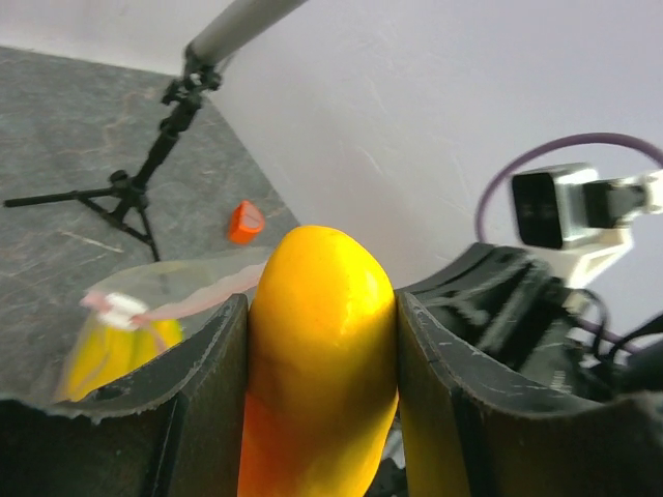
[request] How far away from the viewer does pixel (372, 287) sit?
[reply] 5.1 in
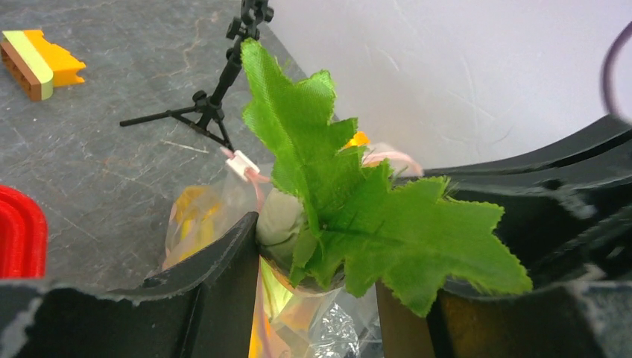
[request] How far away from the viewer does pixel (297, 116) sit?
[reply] 3.2 in
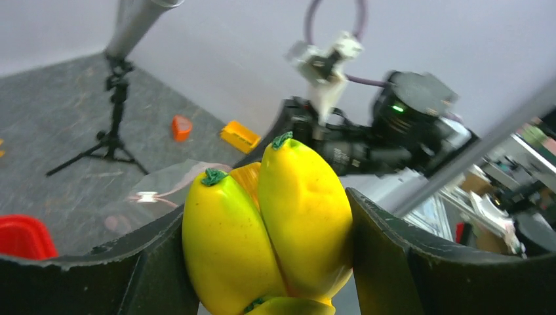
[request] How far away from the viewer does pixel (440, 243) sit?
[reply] 3.1 in
